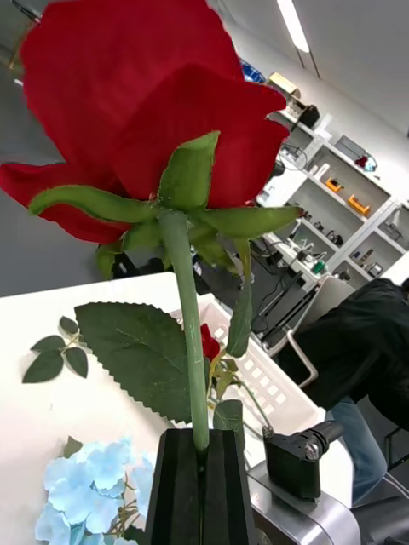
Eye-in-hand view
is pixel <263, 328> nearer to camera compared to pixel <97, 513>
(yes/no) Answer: no
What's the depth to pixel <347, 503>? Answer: about 28.0 inches
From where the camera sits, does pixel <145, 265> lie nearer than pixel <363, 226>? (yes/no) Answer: yes
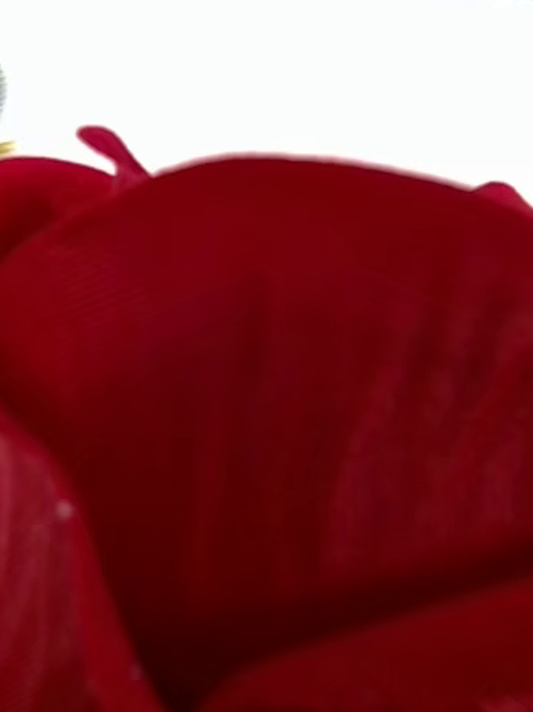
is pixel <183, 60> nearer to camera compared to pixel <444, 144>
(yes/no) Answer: yes
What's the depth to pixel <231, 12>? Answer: about 11.8 inches
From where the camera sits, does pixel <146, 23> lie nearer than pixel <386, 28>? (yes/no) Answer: yes
